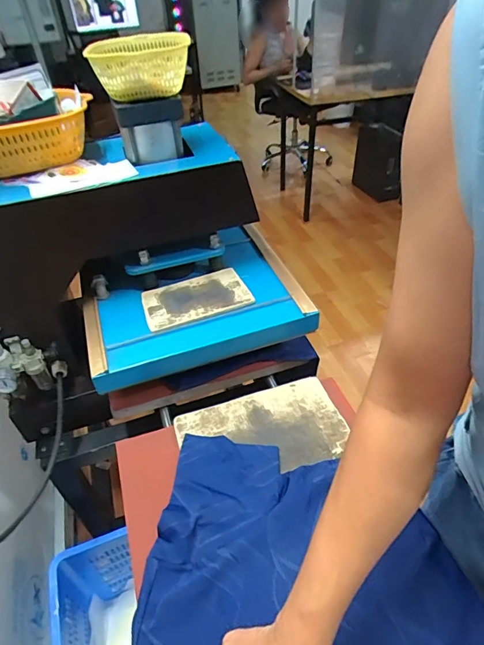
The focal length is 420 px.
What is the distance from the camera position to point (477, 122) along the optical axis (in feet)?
0.719

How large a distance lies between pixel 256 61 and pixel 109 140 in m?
2.049

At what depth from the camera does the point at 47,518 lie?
1205 mm

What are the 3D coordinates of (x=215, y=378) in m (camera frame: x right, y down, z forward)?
(-0.051, 0.105, 0.796)

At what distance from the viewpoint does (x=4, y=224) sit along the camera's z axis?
66.4 centimetres

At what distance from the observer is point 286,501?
1.957 feet

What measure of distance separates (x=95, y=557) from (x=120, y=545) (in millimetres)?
83

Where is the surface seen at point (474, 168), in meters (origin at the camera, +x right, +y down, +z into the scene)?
(0.126, -0.084, 0.229)

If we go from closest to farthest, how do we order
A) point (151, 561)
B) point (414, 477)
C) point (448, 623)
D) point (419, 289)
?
point (419, 289) → point (414, 477) → point (448, 623) → point (151, 561)

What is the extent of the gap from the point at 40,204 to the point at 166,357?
31.6 cm

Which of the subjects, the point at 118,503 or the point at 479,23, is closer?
the point at 479,23

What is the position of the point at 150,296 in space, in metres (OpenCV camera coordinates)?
(-0.176, -0.049, 0.809)

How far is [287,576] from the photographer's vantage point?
21.07 inches

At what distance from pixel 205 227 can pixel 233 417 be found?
0.343 meters

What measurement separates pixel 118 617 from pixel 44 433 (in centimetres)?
61.6

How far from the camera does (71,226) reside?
0.700m

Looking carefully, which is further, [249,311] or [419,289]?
[249,311]

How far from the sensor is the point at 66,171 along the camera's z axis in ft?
2.352

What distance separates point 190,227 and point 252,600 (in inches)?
22.51

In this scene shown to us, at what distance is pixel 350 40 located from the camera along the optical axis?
1.979m

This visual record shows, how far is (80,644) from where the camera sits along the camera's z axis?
958mm

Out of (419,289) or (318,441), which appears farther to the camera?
(318,441)

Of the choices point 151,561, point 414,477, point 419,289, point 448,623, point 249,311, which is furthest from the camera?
point 249,311
